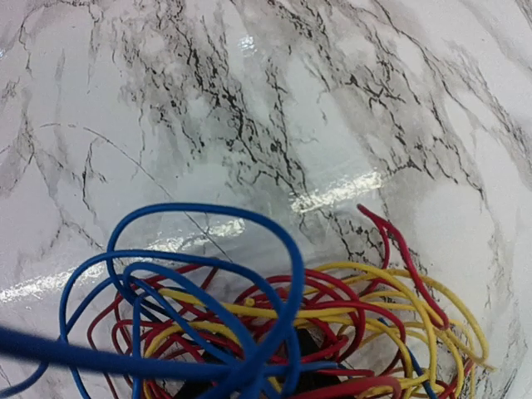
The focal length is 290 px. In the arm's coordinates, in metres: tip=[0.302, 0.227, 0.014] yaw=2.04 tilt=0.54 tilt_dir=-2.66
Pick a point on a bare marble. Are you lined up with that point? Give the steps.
Bare marble: at (296, 111)
Where the gripper would land: (262, 335)
Gap right in the picture ≈ 0.014 m
Gap up in the picture ≈ 0.086 m
Picture right, in the arm's axes = (cos(yaw), sin(yaw)) = (cos(2.04), sin(2.04)) = (-0.452, 0.892)
Picture up, in the arm's axes = (-sin(yaw), cos(yaw)) = (-0.892, -0.452)
Move = gap right · picture right + gap up · picture up = 0.014 · (-0.452, 0.892) + 0.086 · (-0.892, -0.452) = (-0.083, -0.026) m
Target = tip + move = (0.302, 0.227) + (-0.083, -0.026) = (0.219, 0.201) m
Distance to move = √((-0.083)² + (-0.026)²) = 0.087 m
Lined up (within 0.02 m)? 0.087 ≥ 0.02, so no
